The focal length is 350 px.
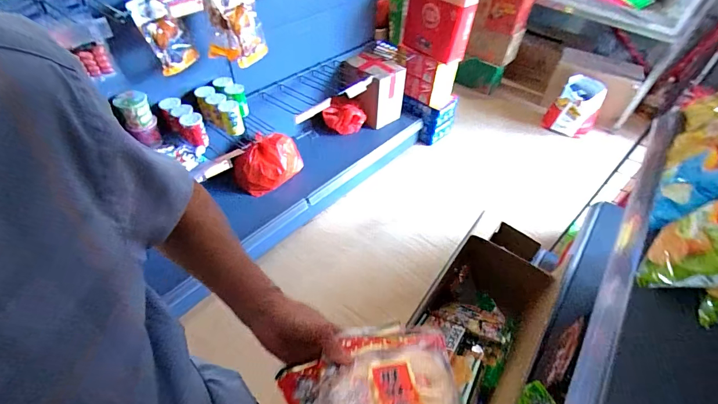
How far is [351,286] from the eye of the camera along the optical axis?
148.0cm

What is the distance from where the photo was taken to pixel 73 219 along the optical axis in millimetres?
199

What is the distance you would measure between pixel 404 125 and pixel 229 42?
3.128ft

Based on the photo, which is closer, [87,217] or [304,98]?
[87,217]

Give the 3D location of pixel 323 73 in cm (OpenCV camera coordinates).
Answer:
(-16.3, -59.7, 162.9)

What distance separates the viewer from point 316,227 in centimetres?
161.9

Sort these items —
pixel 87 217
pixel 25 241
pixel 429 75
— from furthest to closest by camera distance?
pixel 429 75 > pixel 87 217 > pixel 25 241

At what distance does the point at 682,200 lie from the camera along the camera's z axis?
1.865ft

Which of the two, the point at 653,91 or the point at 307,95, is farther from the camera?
the point at 653,91

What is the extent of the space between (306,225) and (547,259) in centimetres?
100.7

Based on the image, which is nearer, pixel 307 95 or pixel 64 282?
pixel 64 282

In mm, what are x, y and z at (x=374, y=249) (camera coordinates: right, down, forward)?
(71, 209, 1554)

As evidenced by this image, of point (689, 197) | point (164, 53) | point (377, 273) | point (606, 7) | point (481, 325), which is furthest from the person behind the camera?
point (606, 7)

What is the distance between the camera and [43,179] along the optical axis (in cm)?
18.2

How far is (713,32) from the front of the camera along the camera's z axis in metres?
1.858

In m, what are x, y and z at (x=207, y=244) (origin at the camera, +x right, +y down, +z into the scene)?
(-0.179, 0.050, 0.415)

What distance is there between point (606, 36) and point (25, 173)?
295.4 centimetres

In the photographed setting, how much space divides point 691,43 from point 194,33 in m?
2.504

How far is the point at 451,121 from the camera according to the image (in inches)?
79.25

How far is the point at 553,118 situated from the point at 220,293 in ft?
6.950

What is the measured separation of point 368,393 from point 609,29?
108.87 inches

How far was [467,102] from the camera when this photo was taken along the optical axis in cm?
235.1

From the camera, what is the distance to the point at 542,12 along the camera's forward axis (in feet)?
7.510
